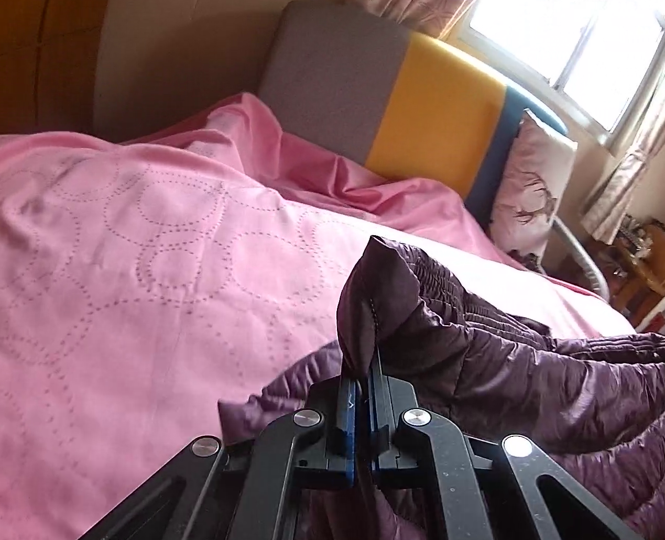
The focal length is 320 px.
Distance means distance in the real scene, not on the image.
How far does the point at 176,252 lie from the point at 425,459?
0.299 meters

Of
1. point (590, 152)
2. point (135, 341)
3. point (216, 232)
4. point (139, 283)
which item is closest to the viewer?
point (135, 341)

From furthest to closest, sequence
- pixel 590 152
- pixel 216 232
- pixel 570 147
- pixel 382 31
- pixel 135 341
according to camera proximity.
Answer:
pixel 590 152, pixel 570 147, pixel 382 31, pixel 216 232, pixel 135 341

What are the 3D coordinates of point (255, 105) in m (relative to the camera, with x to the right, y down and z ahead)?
(-0.208, -0.429, 0.763)

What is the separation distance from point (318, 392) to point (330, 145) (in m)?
0.927

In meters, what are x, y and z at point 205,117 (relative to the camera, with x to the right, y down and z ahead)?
(-0.312, -0.366, 0.682)

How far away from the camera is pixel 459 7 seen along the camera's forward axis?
76.6cm

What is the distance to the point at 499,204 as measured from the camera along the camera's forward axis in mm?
1008

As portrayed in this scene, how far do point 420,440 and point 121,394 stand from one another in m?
0.214

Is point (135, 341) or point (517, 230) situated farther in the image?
point (517, 230)

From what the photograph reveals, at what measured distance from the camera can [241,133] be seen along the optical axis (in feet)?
2.339

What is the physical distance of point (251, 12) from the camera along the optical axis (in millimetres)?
854

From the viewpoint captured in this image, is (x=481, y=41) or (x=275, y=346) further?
(x=481, y=41)

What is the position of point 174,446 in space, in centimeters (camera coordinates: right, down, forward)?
(-10.7, 11.5, 17.5)

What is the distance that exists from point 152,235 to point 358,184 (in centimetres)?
70.2

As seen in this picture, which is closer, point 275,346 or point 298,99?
point 275,346

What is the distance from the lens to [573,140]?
1217 millimetres

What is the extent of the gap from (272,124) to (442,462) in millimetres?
894

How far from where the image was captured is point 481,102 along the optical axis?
89.5 cm

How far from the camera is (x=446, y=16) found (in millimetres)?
805

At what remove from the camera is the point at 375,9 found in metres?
0.826

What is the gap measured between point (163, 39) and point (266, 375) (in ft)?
4.188

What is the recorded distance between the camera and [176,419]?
190mm
